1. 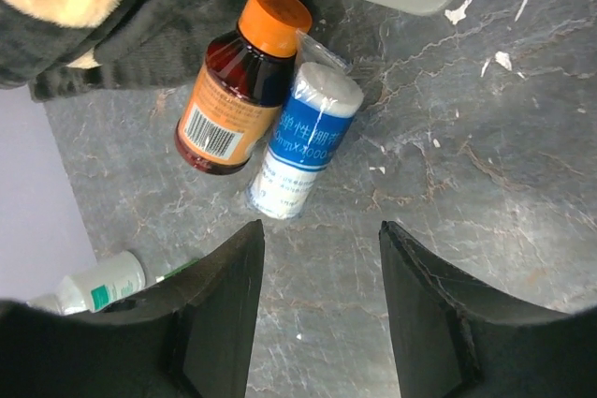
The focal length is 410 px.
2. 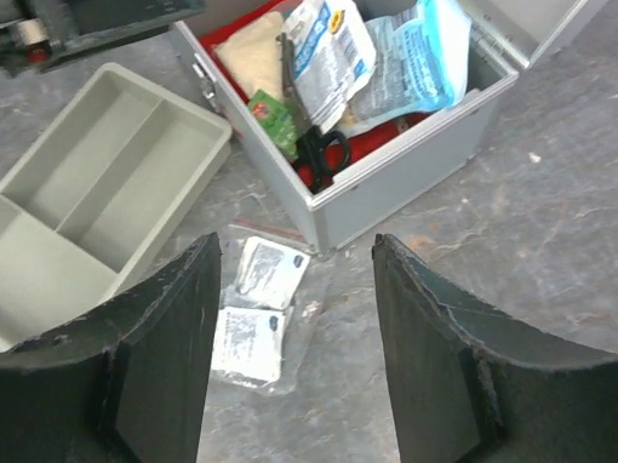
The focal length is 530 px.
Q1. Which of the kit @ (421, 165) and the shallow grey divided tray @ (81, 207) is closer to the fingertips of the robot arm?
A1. the kit

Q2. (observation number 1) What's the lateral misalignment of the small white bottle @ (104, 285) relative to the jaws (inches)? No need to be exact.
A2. 9 inches to the left

